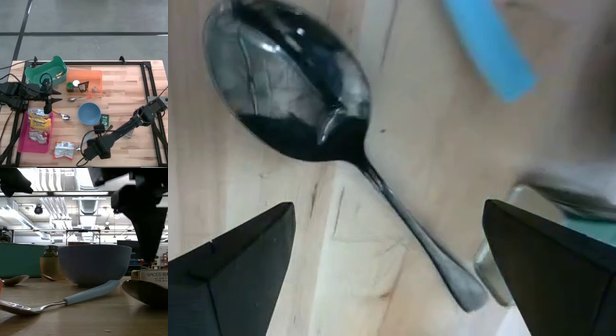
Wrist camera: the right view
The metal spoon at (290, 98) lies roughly 5 cm from the fingertips.
